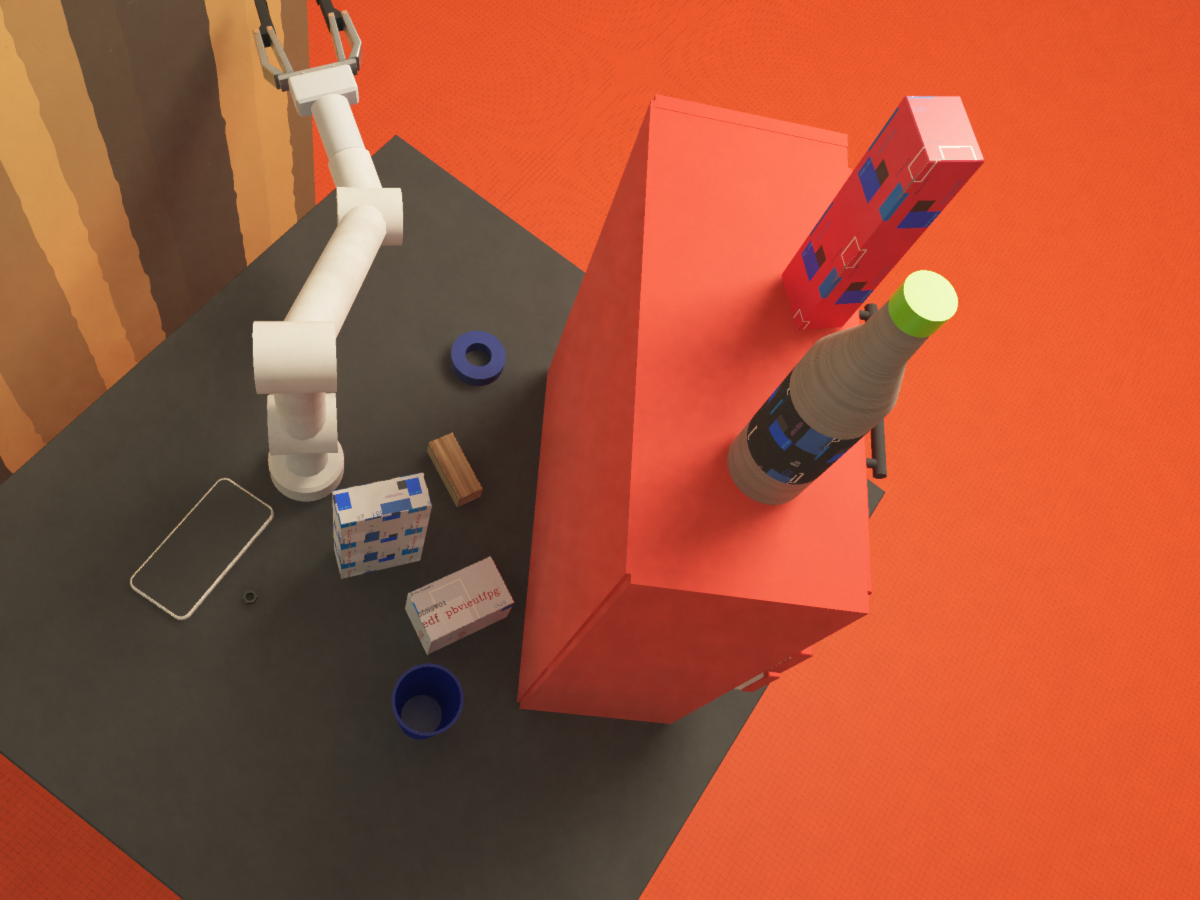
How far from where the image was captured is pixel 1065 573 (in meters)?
2.45

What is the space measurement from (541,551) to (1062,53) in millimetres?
2852

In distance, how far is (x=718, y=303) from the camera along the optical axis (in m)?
0.79

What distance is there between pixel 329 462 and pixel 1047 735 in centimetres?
180.6

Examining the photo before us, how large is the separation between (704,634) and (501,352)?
0.57 m

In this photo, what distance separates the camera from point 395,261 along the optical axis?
1.30 m

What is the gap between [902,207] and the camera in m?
0.66

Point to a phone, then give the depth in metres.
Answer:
(202,549), 1.105 metres

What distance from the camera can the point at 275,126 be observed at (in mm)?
1422

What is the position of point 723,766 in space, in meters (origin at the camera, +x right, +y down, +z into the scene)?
(0.247, 0.634, 2.095)

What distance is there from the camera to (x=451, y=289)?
1.30 meters

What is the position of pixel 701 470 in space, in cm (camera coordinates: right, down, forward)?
(7.1, 1.4, 72.9)

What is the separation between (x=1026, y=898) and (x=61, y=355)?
2.02 m

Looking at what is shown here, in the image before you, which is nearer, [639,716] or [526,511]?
[639,716]

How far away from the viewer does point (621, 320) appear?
83.7 centimetres

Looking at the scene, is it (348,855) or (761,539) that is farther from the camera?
(348,855)

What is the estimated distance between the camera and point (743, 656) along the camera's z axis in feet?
2.78

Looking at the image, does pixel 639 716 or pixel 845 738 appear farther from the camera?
pixel 845 738

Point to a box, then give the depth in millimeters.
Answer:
(380,524), 1005 millimeters
